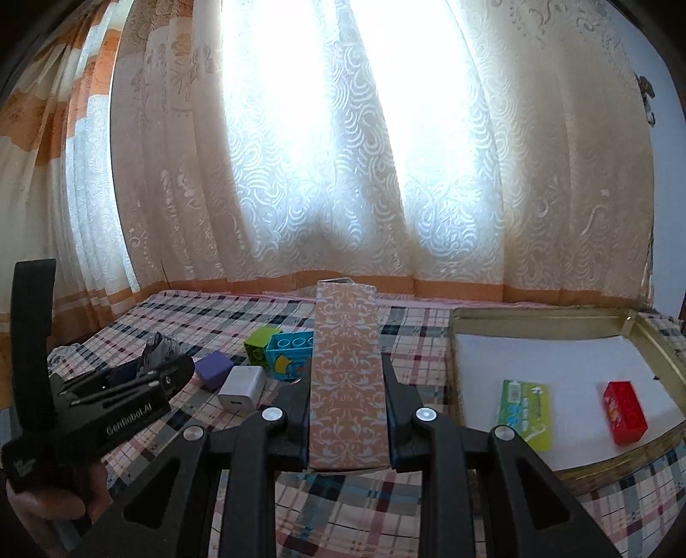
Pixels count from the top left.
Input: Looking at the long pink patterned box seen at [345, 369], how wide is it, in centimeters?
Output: Looks like 2.5 centimeters.
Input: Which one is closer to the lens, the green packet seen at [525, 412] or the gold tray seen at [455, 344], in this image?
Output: The green packet is the nearer one.
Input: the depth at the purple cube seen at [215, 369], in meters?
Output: It's roughly 0.253 meters from the lens.
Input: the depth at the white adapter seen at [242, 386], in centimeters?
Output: I'd say 22.7 centimeters.
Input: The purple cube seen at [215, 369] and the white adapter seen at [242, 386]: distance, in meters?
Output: That's roughly 0.051 meters.
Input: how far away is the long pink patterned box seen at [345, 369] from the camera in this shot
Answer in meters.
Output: I'd say 0.089 meters.
